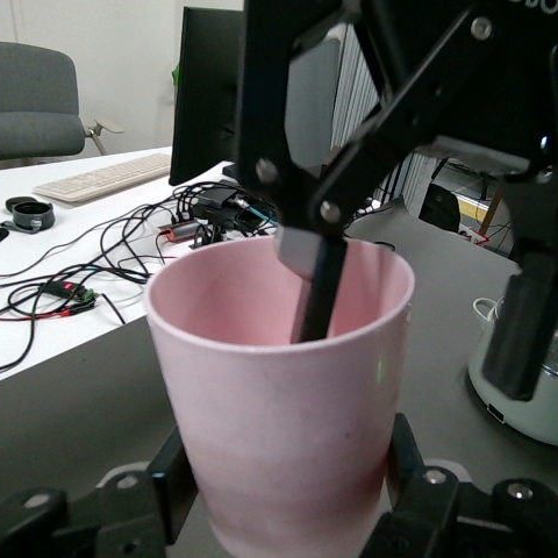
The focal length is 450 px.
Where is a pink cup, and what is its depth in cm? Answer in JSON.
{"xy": [285, 423], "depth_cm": 9.7}
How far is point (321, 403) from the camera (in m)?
0.096
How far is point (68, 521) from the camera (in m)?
0.106
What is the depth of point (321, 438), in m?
0.101
